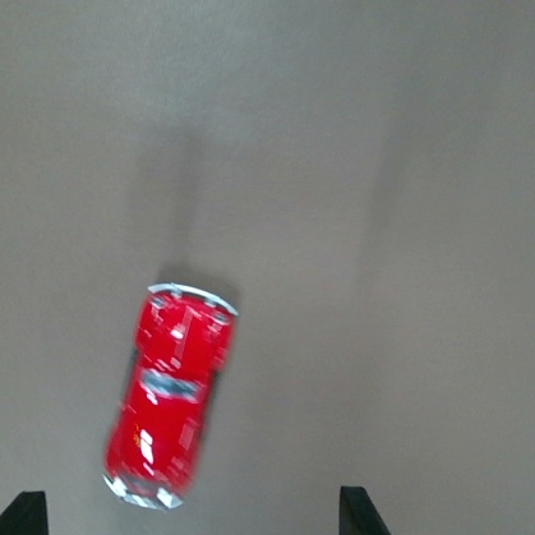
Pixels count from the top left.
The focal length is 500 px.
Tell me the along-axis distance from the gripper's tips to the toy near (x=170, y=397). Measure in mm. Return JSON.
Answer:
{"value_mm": 67}
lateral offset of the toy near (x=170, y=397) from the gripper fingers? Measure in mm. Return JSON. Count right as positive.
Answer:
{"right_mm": -16}
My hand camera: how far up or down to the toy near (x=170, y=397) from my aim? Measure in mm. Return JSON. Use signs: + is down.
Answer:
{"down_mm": -17}
